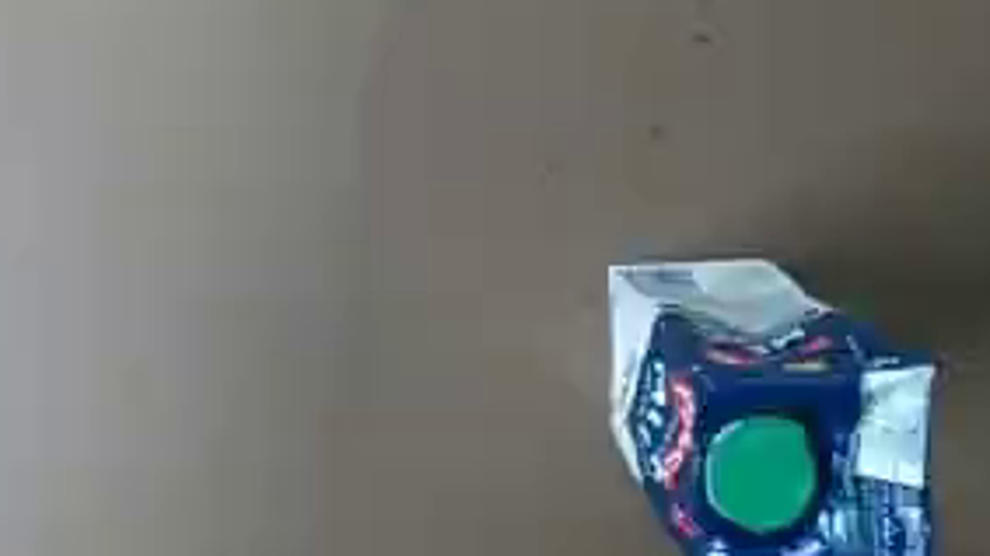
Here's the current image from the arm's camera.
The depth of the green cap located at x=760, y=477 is 41 centimeters.
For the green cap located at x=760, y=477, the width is 3 centimeters.
